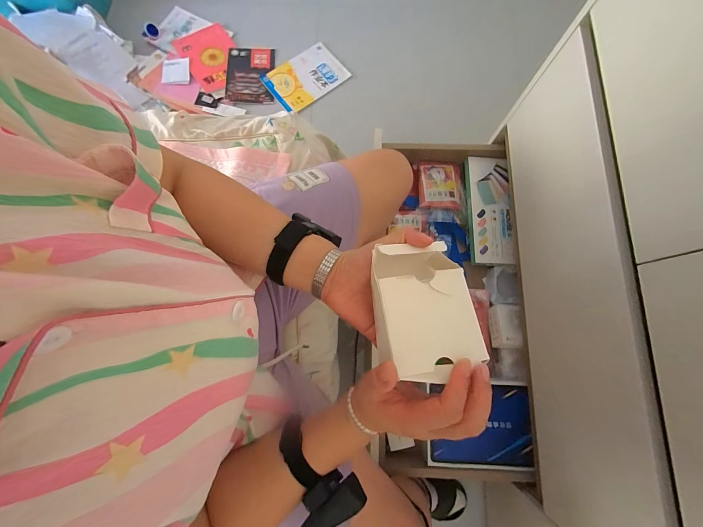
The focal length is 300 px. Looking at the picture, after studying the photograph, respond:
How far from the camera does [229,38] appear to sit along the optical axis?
1.17 metres

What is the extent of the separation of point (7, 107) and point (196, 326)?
14.9cm

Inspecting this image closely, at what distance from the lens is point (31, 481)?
128mm

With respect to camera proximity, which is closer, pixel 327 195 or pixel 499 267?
pixel 327 195

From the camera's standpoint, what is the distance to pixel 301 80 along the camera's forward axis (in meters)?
1.13

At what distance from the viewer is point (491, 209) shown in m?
0.84

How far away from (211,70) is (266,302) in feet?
3.73

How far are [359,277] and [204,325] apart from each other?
158mm

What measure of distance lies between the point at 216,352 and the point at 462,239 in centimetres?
77.1

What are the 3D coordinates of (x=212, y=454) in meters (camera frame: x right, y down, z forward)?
(-0.090, 0.123, 0.191)

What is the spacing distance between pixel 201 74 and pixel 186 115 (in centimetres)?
72.7

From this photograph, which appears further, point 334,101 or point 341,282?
point 334,101

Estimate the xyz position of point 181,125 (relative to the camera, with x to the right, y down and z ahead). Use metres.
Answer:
(-0.329, -0.269, 0.577)

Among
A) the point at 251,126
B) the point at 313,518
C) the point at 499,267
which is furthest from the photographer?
the point at 499,267

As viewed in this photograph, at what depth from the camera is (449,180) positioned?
88.4cm

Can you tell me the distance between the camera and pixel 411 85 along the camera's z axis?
1.21 metres

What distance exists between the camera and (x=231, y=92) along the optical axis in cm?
111.4

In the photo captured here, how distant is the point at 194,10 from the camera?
1228 mm

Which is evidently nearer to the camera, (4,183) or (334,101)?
(4,183)

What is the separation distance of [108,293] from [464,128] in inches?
54.92

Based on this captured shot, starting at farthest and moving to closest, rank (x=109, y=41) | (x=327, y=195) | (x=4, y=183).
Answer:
(x=109, y=41), (x=327, y=195), (x=4, y=183)

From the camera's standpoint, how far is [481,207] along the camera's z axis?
843mm

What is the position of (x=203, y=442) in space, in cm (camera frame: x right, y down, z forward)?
(-9.2, 11.1, 18.4)
